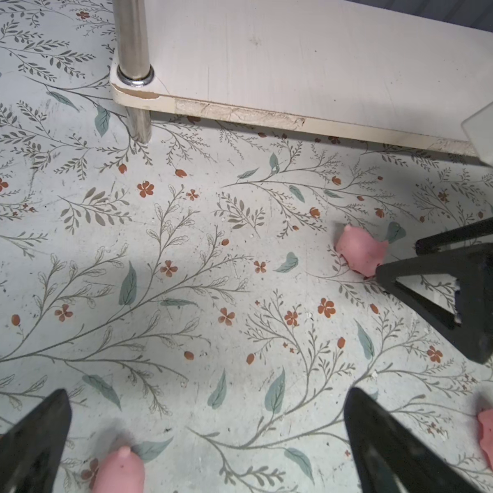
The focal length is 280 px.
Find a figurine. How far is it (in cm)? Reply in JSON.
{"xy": [120, 475], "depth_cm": 16.1}
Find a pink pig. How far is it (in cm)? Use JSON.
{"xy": [364, 252], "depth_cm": 25.1}
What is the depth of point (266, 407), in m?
0.21
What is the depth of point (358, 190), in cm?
31.0
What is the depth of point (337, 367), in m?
0.23
